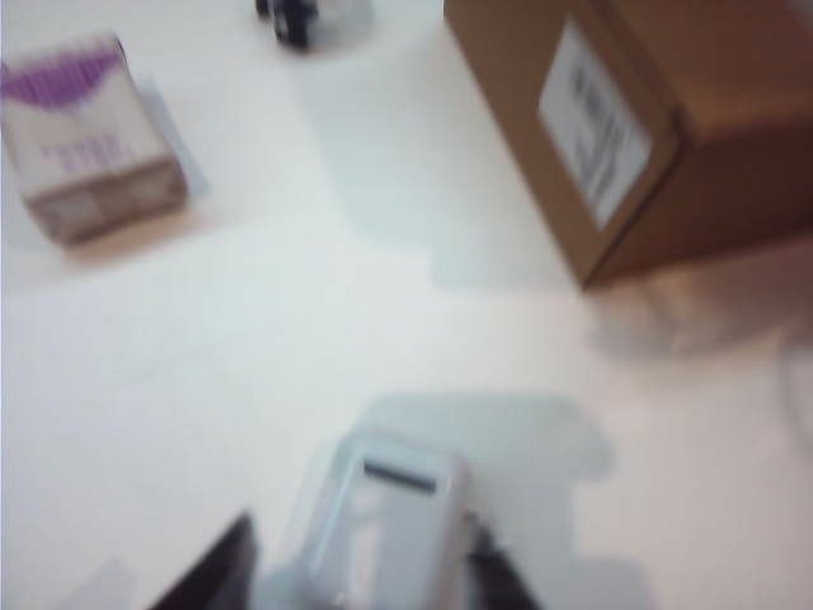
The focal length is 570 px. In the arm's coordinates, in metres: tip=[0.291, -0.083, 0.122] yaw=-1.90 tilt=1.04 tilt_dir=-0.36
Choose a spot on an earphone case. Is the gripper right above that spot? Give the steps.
Earphone case: at (388, 529)
Spot straight below the gripper: (366, 581)
Offset right in the picture ~ 0.005 m
Offset up in the picture ~ 0.013 m
Picture right, in the arm's axes = (cos(yaw), sin(yaw)) = (cos(-1.90), sin(-1.90)) = (-0.323, -0.946)
Picture up, in the arm's axes = (-sin(yaw), cos(yaw)) = (0.946, -0.323)
Move = offset right * picture right + offset up * picture up = 0.005 * (-0.323, -0.946) + 0.013 * (0.946, -0.323) = (0.011, -0.009) m
Goal = tip + move = (0.291, -0.083) + (0.011, -0.009) = (0.302, -0.092) m
Length of the move = sqrt(0.011**2 + (-0.009)**2) = 0.014 m
Lined up (within 0.02 m)? 0.014 < 0.02, so yes
